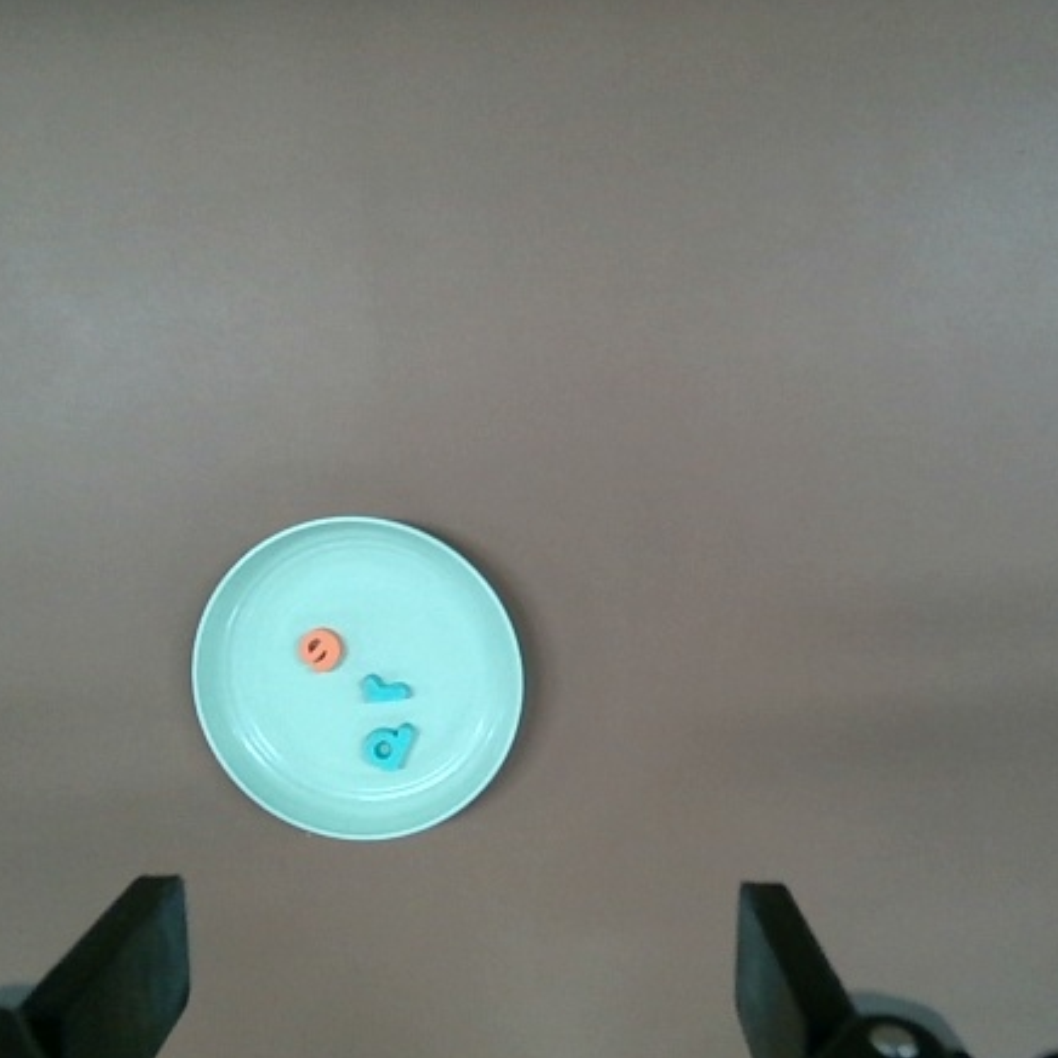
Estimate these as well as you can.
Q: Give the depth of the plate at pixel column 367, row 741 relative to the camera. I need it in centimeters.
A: 58.1 centimeters.
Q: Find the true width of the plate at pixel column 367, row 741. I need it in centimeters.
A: 19.9 centimeters.
